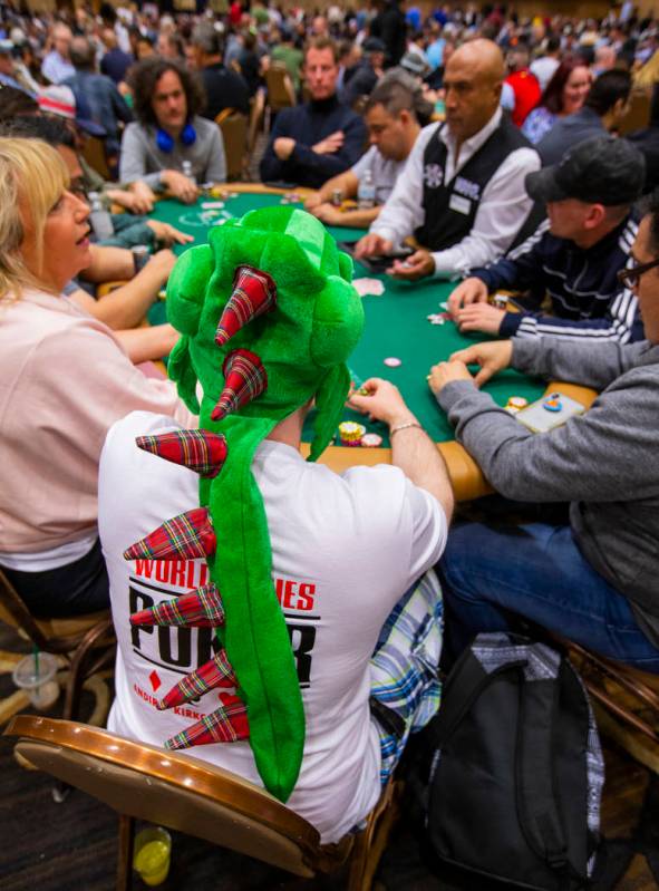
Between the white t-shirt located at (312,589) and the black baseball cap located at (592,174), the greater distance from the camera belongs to the black baseball cap.
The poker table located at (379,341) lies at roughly 184.8 cm from the camera.
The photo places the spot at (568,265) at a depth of 211.1 cm.
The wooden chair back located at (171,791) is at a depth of 79.8 cm.
